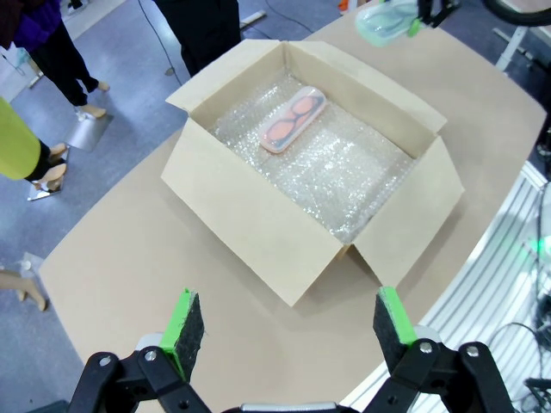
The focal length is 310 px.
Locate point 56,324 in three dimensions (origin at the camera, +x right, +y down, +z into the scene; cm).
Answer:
(-124.6, 64.6, 138.4)

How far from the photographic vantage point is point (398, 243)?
44.1cm

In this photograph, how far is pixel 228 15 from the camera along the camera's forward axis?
103.8cm

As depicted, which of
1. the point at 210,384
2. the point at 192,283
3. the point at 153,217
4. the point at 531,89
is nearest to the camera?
the point at 210,384

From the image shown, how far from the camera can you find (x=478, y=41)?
179.7 cm

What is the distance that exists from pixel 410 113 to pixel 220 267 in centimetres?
42.5

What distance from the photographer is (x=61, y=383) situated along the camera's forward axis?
4.137 feet

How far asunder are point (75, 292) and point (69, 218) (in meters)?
1.373

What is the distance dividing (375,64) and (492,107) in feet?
1.007

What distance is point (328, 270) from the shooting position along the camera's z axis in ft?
1.664

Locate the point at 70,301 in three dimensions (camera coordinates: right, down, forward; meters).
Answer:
(-0.419, 0.184, 0.523)

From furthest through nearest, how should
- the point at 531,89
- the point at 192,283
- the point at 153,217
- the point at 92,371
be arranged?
the point at 531,89 → the point at 153,217 → the point at 192,283 → the point at 92,371

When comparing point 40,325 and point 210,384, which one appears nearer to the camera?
point 210,384

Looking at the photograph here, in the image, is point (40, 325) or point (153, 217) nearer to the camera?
point (153, 217)

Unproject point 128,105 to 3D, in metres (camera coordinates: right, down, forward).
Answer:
(-0.991, -0.718, 1.871)

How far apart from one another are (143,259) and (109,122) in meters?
1.699

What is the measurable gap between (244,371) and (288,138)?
41.8 centimetres

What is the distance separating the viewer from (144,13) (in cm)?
216.6

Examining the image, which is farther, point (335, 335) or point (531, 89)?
point (531, 89)

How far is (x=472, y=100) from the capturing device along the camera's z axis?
604mm

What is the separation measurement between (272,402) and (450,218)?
1.476 ft

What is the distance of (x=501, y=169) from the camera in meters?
0.540

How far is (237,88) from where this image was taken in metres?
0.576
